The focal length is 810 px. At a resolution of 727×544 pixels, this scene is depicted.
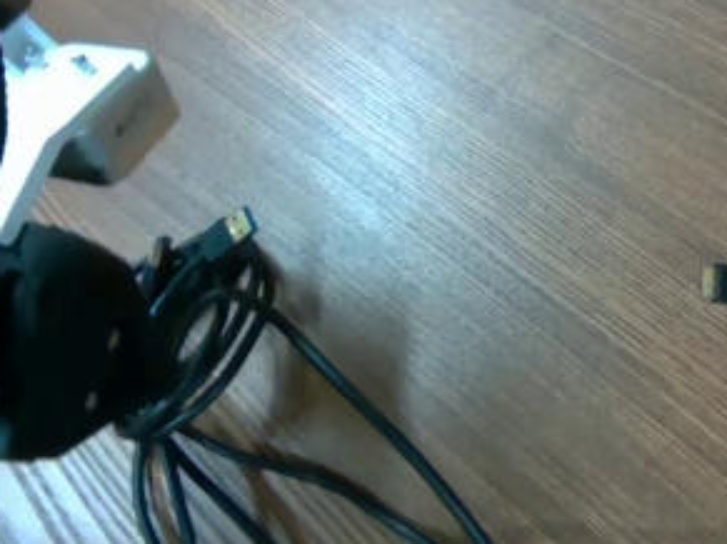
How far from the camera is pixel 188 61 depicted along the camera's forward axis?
449mm

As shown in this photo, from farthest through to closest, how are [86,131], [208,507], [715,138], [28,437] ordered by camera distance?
[208,507], [715,138], [86,131], [28,437]

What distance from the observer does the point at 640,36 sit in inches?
14.49

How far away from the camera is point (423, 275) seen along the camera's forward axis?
36.7cm

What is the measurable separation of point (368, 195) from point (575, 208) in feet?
0.322

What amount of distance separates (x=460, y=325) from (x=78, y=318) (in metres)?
0.166

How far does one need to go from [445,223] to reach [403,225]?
20 mm

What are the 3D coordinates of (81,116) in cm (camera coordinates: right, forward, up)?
(-8.1, 24.9, 4.5)

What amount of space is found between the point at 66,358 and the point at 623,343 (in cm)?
21.1

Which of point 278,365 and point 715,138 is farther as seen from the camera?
point 278,365

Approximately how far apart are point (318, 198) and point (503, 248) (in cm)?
9.5

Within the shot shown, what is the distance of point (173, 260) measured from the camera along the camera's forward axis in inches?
15.30

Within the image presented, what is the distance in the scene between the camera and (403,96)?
0.399 metres

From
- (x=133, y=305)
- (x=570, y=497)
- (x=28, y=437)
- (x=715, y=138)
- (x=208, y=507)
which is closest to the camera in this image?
(x=28, y=437)

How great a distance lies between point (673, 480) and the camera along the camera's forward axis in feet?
0.999

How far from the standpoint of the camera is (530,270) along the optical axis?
1.149 feet

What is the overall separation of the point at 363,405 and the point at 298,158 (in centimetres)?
12.9

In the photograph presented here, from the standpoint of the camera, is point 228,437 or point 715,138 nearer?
point 715,138

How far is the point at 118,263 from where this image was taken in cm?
25.8

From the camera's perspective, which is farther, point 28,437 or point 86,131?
point 86,131

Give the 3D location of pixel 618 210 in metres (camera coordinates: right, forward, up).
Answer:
(0.112, 0.346, 0.027)

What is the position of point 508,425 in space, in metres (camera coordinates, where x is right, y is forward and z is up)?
(0.061, 0.333, -0.064)

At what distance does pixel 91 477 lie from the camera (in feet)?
1.284
